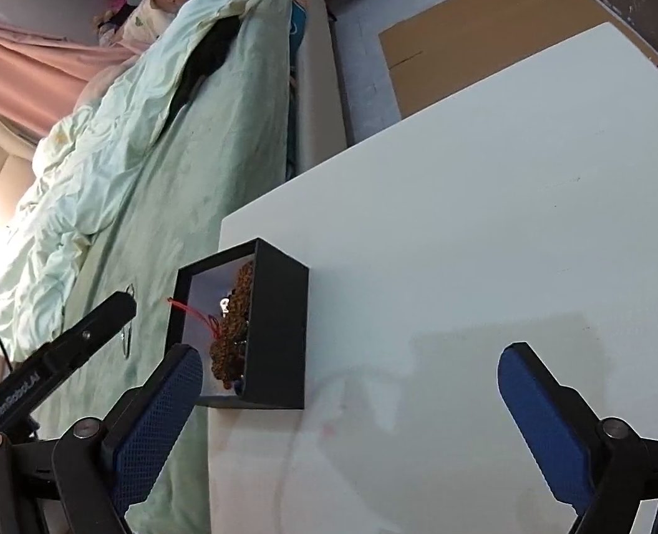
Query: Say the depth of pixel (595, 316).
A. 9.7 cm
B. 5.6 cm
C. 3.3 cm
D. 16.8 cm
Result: D
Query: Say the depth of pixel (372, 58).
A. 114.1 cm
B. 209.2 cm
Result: A
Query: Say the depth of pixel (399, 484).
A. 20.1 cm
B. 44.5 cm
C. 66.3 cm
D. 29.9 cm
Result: A
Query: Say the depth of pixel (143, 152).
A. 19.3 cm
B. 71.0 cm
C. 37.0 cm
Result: B
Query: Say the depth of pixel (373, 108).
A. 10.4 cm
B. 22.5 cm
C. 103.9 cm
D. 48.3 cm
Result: C
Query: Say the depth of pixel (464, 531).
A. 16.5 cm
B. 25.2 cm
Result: A
